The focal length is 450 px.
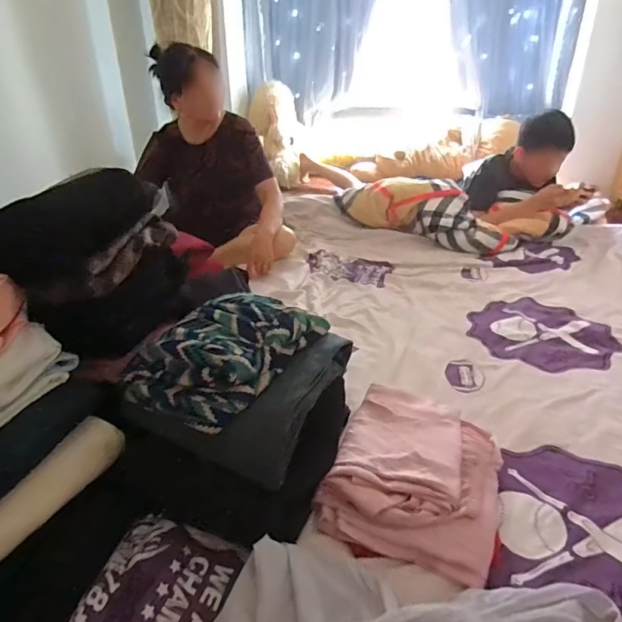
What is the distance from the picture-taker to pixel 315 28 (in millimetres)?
2441

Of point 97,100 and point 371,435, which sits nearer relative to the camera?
point 371,435

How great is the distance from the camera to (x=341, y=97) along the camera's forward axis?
2581mm

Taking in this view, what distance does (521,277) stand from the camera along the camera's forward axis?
1290 millimetres

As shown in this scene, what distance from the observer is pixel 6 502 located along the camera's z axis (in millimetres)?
482

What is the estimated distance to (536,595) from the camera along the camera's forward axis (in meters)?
0.489

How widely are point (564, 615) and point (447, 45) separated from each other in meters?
2.589

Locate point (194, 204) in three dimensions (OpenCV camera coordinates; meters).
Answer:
(-0.421, -0.384, 1.628)

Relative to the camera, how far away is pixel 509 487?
678mm

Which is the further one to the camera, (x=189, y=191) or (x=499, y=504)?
(x=189, y=191)

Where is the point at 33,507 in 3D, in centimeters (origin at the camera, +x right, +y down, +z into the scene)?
(-31.1, 22.0, 50.3)

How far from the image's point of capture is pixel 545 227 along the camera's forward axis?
1.502 m

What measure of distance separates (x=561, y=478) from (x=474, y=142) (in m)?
1.959

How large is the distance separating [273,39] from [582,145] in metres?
1.670

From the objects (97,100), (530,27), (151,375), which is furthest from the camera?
(97,100)

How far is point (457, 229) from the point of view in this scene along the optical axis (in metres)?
1.489

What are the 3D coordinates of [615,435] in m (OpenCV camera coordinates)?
(0.518, 0.212, 0.766)

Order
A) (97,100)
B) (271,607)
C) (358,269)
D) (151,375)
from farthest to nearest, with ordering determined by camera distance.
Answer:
(97,100) → (358,269) → (151,375) → (271,607)

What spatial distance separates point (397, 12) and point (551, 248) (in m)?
1.649

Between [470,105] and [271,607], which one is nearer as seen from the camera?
[271,607]

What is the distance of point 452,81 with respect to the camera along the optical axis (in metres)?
2.392

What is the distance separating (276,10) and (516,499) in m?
2.674

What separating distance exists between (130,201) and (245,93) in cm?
192.6
